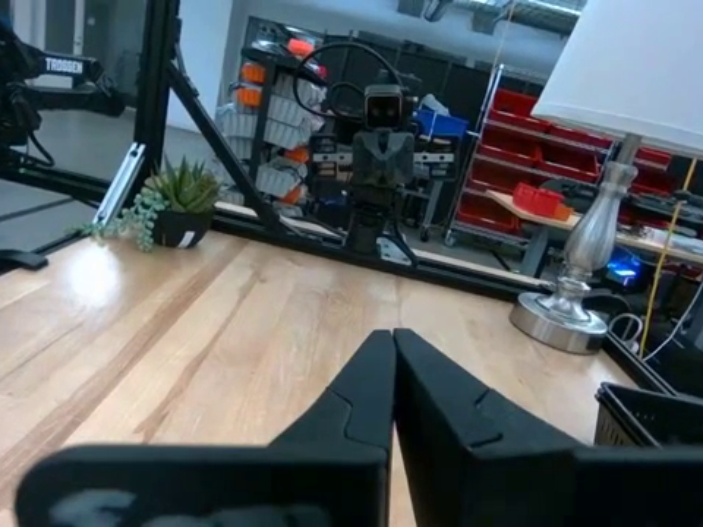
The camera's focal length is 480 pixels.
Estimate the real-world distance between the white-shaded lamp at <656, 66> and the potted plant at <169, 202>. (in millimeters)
582 mm
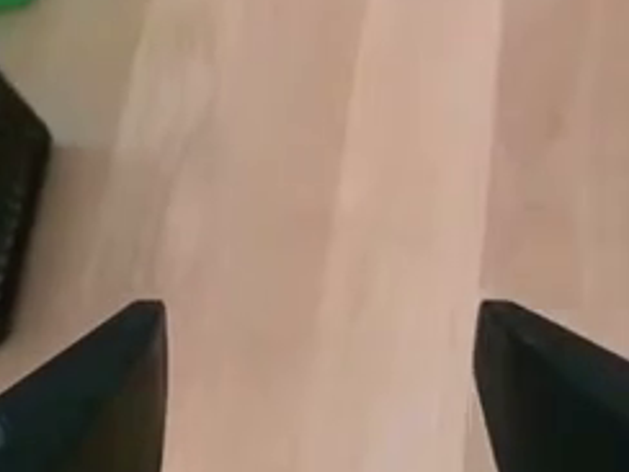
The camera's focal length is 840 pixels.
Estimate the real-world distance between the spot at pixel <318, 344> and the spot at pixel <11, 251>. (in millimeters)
123 mm
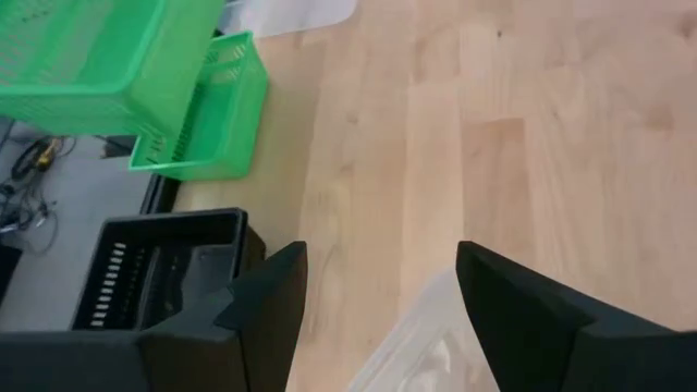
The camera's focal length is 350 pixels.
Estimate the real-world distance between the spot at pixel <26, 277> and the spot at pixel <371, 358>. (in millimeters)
2119 mm
